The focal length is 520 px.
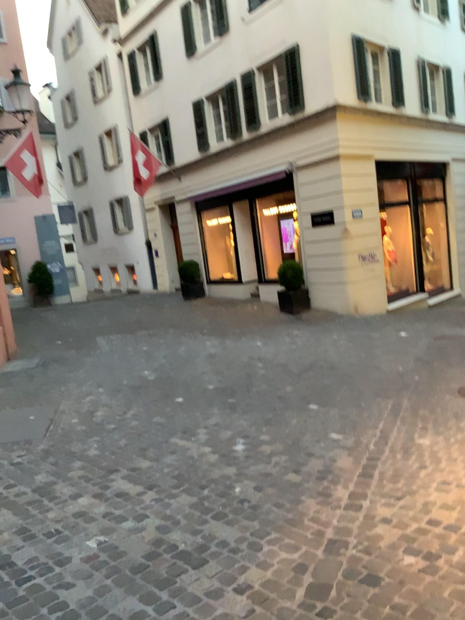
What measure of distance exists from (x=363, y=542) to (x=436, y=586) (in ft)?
1.49

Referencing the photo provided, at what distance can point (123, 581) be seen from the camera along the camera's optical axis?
93.2 inches

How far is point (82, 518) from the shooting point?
3.07 m

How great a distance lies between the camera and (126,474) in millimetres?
3676

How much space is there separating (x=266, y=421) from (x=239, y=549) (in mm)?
1908

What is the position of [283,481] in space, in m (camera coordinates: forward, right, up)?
(3.40, 0.34, -1.17)

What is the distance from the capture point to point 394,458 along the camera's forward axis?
359 centimetres

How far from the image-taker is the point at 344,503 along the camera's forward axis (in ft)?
9.99

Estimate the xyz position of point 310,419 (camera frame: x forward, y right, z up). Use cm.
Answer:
(445, 68, -100)

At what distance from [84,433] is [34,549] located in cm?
188

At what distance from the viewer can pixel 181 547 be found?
2.67 meters

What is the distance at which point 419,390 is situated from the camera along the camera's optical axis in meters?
4.73

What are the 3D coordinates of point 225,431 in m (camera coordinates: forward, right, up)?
(4.38, -0.05, -1.08)

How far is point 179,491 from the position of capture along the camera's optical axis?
334cm

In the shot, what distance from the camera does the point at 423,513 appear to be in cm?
285
